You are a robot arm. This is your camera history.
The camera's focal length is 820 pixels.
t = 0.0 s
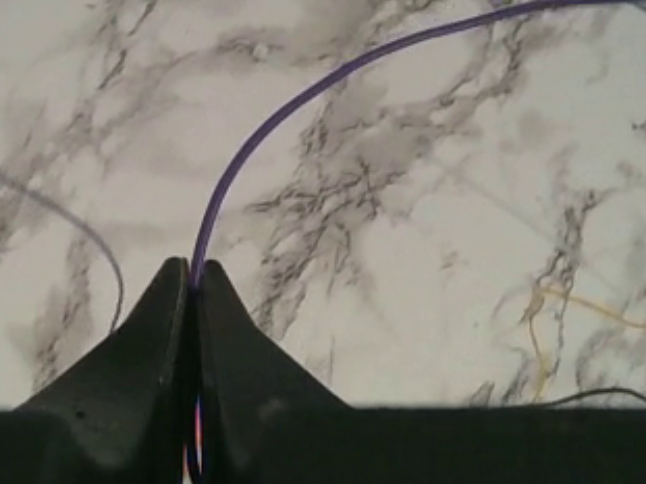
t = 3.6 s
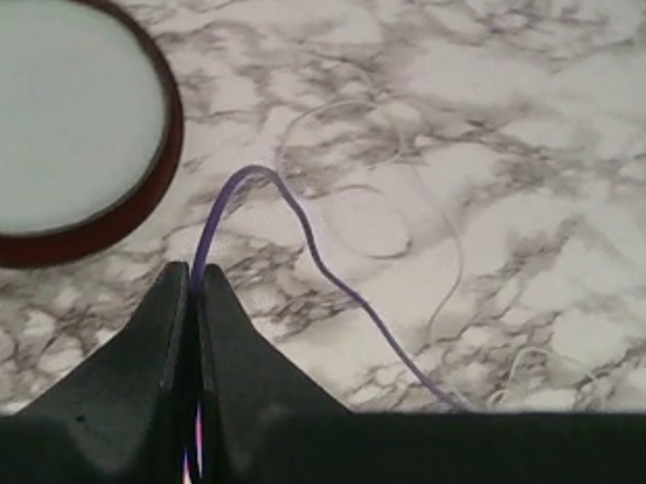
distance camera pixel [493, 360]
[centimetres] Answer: about 59.4 centimeters
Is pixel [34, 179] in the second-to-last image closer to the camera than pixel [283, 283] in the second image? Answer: yes
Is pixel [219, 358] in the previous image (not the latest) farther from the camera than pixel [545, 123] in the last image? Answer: no
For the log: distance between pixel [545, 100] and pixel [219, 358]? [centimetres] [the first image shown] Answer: about 47.2 centimeters
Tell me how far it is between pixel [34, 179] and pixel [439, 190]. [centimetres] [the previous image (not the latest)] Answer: about 23.0 centimeters
